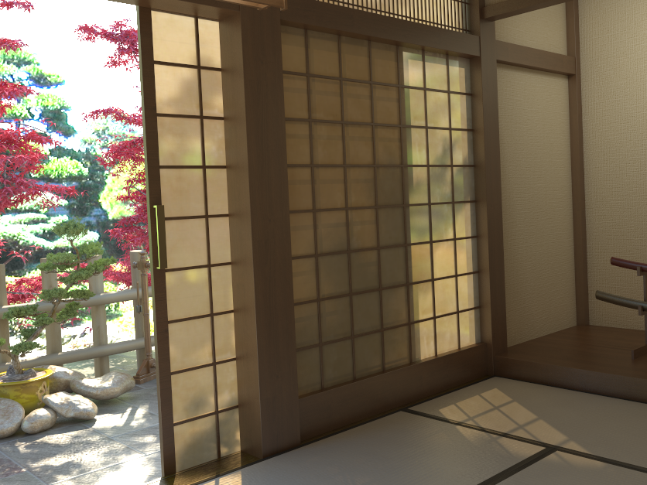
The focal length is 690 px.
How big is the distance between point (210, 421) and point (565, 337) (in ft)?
10.1

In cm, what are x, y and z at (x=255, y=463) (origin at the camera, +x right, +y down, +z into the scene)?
(-33, 108, 339)

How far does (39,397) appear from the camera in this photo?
4707 millimetres

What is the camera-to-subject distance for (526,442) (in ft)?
11.6

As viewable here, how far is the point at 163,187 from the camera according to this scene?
10.8ft

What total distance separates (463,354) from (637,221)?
1.95m

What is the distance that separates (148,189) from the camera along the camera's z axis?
323 cm

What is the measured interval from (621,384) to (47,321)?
12.3ft

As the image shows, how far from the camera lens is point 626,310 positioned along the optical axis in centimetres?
558

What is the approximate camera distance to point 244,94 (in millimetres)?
3363

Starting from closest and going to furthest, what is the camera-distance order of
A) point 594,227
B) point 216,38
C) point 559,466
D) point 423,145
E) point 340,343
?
1. point 559,466
2. point 216,38
3. point 340,343
4. point 423,145
5. point 594,227

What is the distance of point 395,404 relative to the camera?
422 cm

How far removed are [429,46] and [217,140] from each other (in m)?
1.66

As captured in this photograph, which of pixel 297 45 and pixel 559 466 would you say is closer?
pixel 559 466

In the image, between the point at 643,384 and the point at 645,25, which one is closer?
the point at 643,384

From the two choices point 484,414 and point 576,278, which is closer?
point 484,414

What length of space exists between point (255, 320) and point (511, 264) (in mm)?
2445

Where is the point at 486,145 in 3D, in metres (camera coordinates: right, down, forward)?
(1.13, -0.67, 4.77)

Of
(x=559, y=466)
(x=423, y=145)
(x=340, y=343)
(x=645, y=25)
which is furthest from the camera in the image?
(x=645, y=25)

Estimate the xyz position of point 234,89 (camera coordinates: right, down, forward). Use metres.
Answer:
(-0.44, -0.77, 3.42)

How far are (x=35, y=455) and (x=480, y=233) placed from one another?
3165 millimetres

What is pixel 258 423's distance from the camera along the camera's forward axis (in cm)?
347

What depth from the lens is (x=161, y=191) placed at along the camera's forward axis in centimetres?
328
